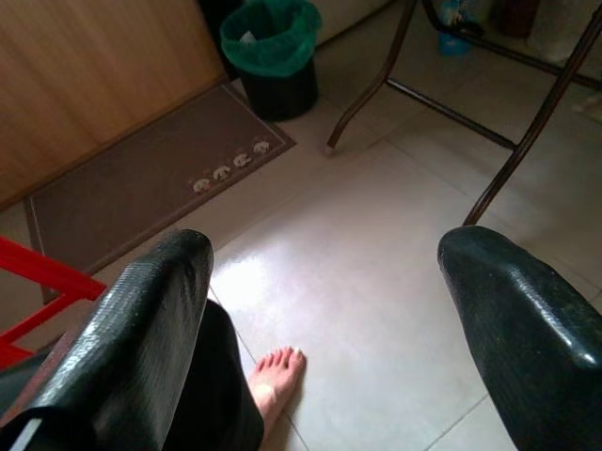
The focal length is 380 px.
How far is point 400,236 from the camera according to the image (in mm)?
802

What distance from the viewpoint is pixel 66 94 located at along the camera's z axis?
101.5 centimetres

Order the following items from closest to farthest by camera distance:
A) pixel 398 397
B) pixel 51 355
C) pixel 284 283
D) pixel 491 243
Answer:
pixel 51 355 → pixel 491 243 → pixel 398 397 → pixel 284 283

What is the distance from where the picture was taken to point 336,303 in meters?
0.75

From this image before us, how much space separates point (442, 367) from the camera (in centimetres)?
64.7

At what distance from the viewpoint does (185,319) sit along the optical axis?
81 millimetres

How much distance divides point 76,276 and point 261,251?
1.229 ft

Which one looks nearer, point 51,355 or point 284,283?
point 51,355

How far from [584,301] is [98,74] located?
48.35 inches

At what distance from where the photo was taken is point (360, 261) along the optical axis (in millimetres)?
792

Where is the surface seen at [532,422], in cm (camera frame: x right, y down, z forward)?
(4.0, 3.4, 6.5)

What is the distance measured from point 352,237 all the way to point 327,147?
0.870 ft

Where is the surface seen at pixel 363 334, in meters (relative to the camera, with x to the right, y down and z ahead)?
(0.113, 0.203, 0.709)

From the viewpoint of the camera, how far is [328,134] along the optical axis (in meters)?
1.01

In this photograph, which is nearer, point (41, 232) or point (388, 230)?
point (388, 230)

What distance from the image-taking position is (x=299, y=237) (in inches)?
33.66

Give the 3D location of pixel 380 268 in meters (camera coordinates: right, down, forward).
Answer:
(0.157, 0.086, 0.773)

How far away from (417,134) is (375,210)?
0.813 feet

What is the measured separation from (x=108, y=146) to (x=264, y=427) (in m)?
0.99

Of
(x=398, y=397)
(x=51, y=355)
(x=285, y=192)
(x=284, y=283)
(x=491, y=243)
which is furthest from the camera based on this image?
(x=285, y=192)

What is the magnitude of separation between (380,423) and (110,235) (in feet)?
2.57

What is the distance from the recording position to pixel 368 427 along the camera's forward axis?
2.052 ft

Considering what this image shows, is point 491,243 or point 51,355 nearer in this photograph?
point 51,355
